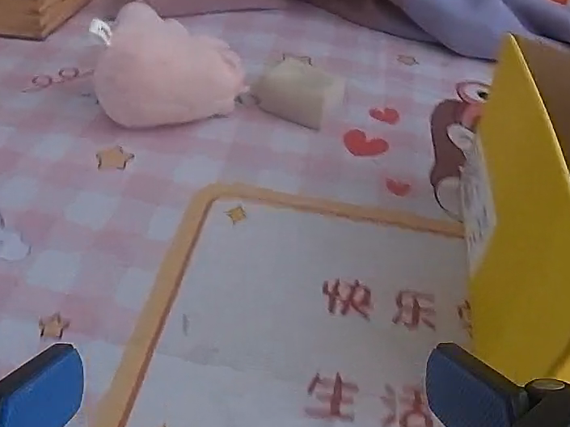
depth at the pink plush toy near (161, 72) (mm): 401
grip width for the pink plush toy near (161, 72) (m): 0.073
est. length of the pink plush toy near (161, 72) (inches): 4.0
